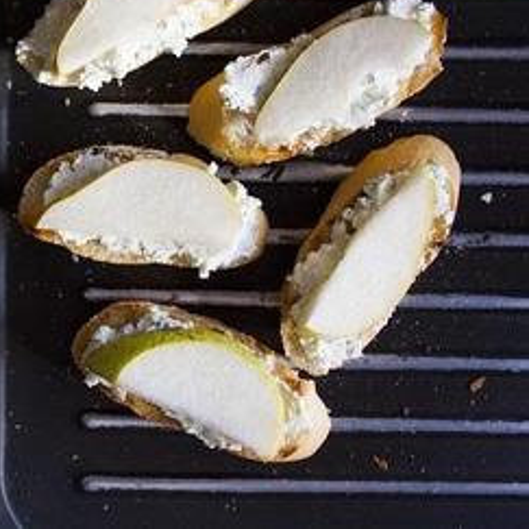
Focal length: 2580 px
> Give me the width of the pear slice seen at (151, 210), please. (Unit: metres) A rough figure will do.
0.03 m or so.
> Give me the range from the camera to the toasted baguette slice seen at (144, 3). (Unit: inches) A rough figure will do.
The toasted baguette slice seen at (144, 3) sits about 37 in away.
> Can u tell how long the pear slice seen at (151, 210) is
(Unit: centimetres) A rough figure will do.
Around 7 cm long.
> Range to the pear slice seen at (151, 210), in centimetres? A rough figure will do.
The pear slice seen at (151, 210) sits about 93 cm away.
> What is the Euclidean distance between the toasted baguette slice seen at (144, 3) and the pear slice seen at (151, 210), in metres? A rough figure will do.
Around 0.07 m, point to point.
